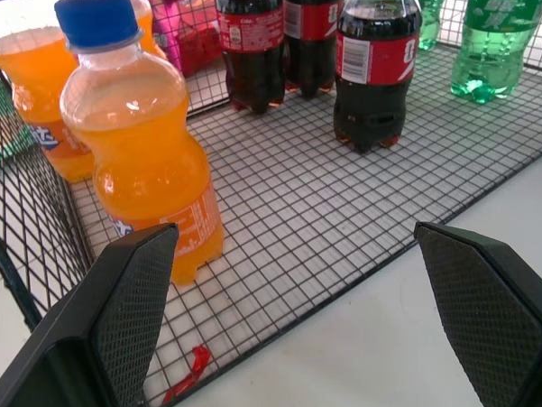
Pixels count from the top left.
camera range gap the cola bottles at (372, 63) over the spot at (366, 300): 48 mm
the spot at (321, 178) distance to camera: 296 mm
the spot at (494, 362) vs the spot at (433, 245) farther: The spot at (433, 245)
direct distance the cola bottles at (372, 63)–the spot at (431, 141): 105 mm
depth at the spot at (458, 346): 83 mm
